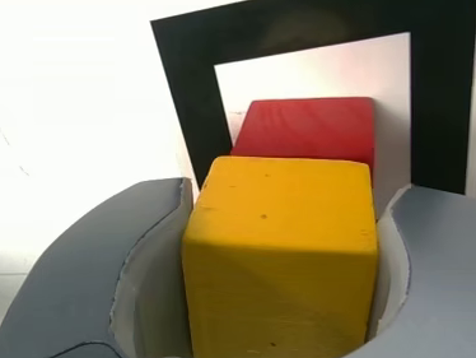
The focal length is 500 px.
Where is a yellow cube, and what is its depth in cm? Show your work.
Location: (279, 242)
Endpoints: (183, 261), (375, 268)
Apparent span = √((375 - 183)² + (268 - 261)²) = 192 px
True span ≈ 3.8 cm
Distance from the camera = focal length × true span / apparent span = 500 × 3.8 / 192 = 9.9 cm
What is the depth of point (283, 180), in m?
0.116
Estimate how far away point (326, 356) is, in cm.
10.9
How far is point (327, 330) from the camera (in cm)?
10.5
